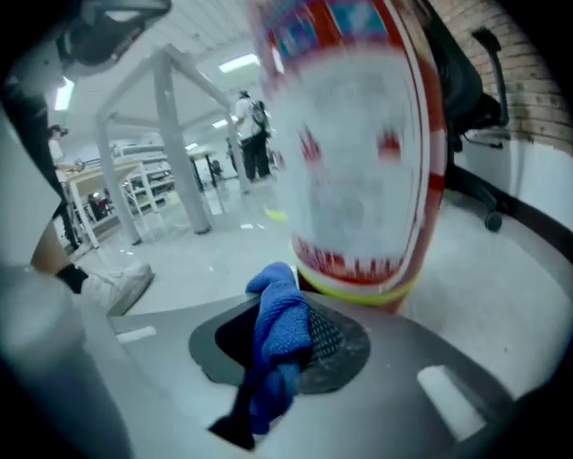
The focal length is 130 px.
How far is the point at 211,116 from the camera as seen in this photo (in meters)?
0.853

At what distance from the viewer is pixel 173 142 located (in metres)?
0.333

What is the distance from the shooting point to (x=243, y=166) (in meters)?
1.058

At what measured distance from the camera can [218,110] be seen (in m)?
0.794

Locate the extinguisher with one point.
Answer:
[367, 153]

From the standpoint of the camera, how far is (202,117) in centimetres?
83.6

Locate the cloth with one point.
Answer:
(277,326)

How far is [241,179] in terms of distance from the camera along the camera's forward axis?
3.533ft
